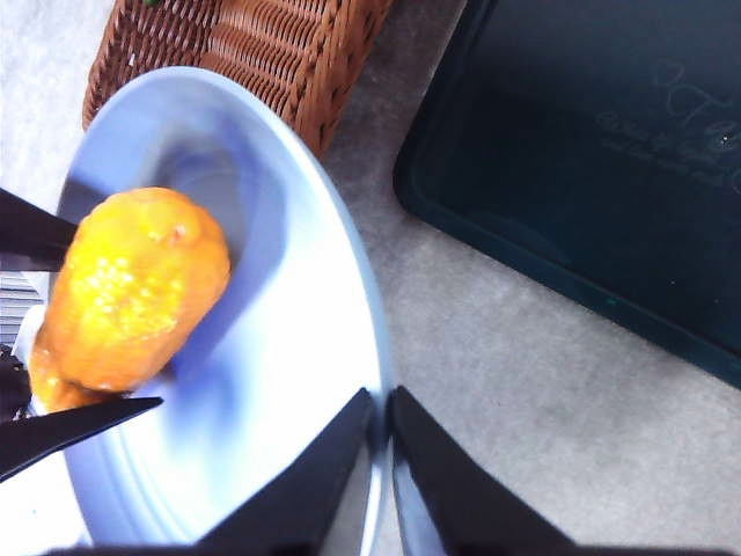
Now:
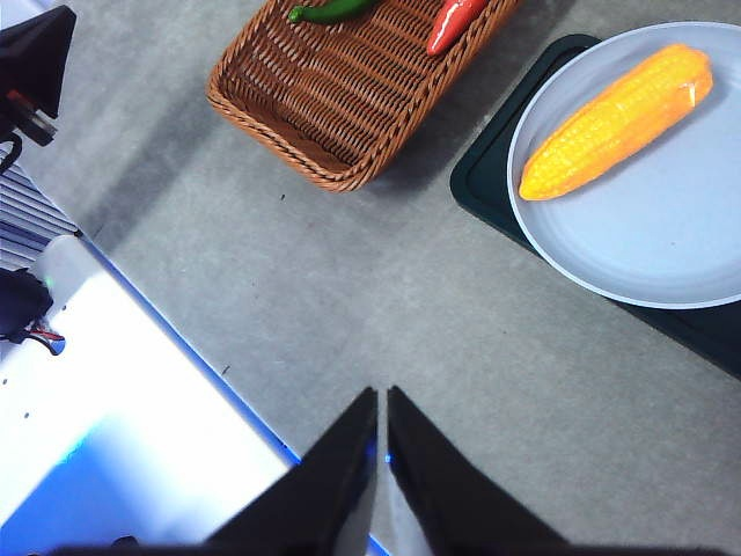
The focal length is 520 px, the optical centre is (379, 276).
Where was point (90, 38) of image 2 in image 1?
[17, 72]
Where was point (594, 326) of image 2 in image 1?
[632, 390]
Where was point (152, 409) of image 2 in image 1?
hidden
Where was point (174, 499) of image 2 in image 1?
out of view
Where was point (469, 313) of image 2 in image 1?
[446, 377]
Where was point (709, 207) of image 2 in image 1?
out of view
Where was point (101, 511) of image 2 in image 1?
out of view
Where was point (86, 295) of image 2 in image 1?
hidden
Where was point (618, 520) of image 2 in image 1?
out of view
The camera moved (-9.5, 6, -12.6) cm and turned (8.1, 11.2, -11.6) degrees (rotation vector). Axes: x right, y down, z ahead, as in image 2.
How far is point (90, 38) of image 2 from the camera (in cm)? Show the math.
Match in image 1: (17, 72)
Lens distortion: small
With the camera's turn undone = (17, 72) rotated by (-8.1, -11.2, 11.6) degrees = (-80, 42)
Parallax in x = -80 - 90 = -170 px
Pixels from centre = -80 - 379 = -459 px
Depth = (focal length × move right - pixels from centre × move ahead) / parallax = (520 × (-9.5) - (-459) × (-12.6)) / (-170) = (-4940 - 5783.4) / (-170) = -10723.4 / (-170) = 63.1 cm
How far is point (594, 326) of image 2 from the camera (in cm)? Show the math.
Match in image 1: (632, 390)
Lens distortion: small
With the camera's turn undone = (632, 390) rotated by (-8.1, -11.2, 11.6) degrees = (491, 497)
Parallax in y = 497 - 326 = 171 px
Pixels from centre = 497 - 276 = 221 px
Depth = (focal length × move down - pixels from centre × move ahead) / parallax = (520 × 6 - 221 × (-12.6)) / 171 = (3120 - (-2784.6)) / 171 = 5904.6 / 171 = 34.5 cm
